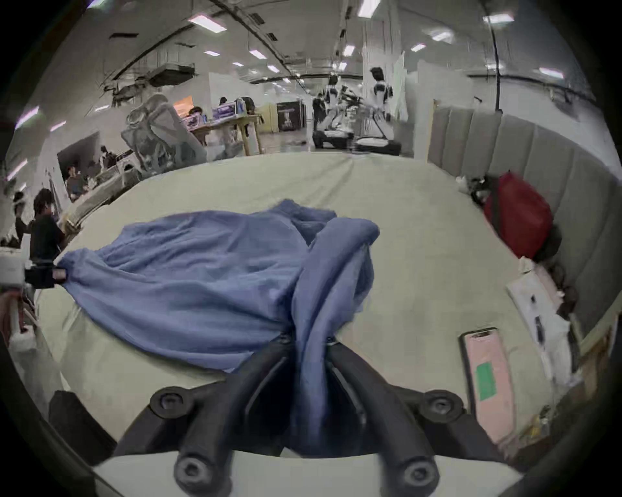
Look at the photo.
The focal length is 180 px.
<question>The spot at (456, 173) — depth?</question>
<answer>Close to 62.0 cm.</answer>
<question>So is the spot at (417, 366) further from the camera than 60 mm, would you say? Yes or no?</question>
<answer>yes</answer>
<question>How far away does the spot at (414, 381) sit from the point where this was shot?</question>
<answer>Approximately 14.0 cm.</answer>
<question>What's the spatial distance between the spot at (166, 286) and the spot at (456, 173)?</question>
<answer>Close to 101.8 cm.</answer>
